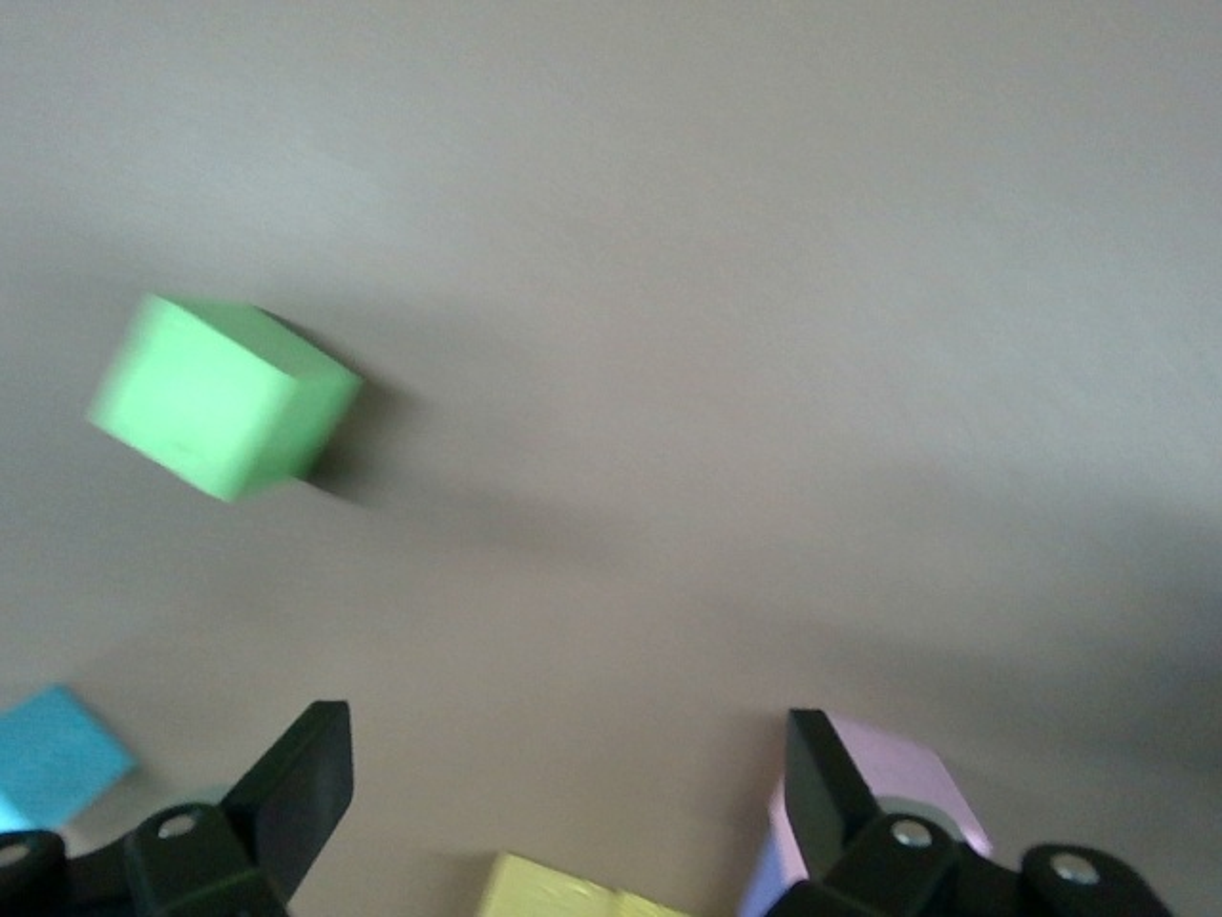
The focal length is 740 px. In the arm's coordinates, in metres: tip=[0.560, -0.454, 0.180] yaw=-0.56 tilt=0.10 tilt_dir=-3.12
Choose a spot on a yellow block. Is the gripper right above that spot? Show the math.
Yellow block: pixel (573, 889)
Spot straight below the gripper: (629, 543)
Error right in the image: about -0.030 m
Error up in the image: about -0.177 m
Image right, in the arm's axes = (cos(yaw), sin(yaw)) = (cos(-0.56), sin(-0.56)) = (0.847, -0.531)
Image up, in the arm's axes = (-sin(yaw), cos(yaw)) = (0.531, 0.847)
Move = error right * image right + error up * image up = -0.030 * (0.847, -0.531) + (-0.177) * (0.531, 0.847) = (-0.119, -0.134) m
Target = tip + move = (0.560, -0.454) + (-0.119, -0.134) = (0.441, -0.588) m
Distance to move = sqrt((-0.119)^2 + (-0.134)^2) = 0.179 m
Lined up (within 0.02 m)? 0.179 >= 0.02, so no
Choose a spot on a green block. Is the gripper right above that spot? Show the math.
Green block: pixel (220, 396)
Spot straight below the gripper: (629, 543)
Error right in the image: about -0.155 m
Error up in the image: about 0.074 m
Image right, in the arm's axes = (cos(yaw), sin(yaw)) = (cos(-0.56), sin(-0.56)) = (0.847, -0.531)
Image up, in the arm's axes = (-sin(yaw), cos(yaw)) = (0.531, 0.847)
Move = error right * image right + error up * image up = -0.155 * (0.847, -0.531) + 0.074 * (0.531, 0.847) = (-0.092, 0.145) m
Target = tip + move = (0.560, -0.454) + (-0.092, 0.145) = (0.468, -0.309) m
Distance to move = sqrt((-0.092)^2 + 0.145^2) = 0.172 m
Lined up (within 0.02 m)? 0.172 >= 0.02, so no
